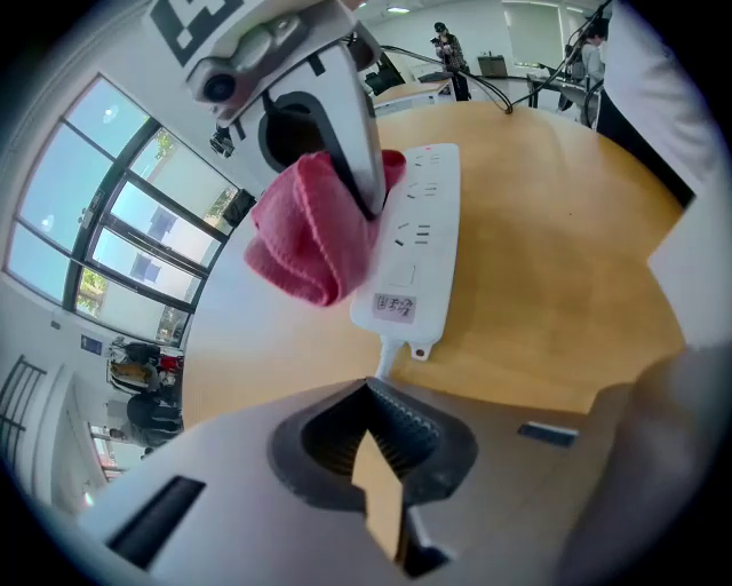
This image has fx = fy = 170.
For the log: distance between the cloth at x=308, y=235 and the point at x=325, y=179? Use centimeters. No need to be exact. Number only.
3
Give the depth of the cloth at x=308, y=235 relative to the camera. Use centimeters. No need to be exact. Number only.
8
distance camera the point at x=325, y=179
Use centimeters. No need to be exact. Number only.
8
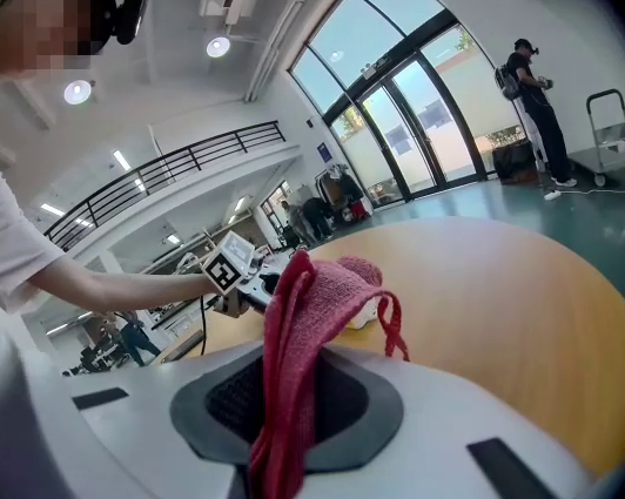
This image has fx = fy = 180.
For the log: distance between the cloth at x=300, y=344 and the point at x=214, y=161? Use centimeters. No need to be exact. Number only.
437
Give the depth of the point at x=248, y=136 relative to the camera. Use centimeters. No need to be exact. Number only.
373
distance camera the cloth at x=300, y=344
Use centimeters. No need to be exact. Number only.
8
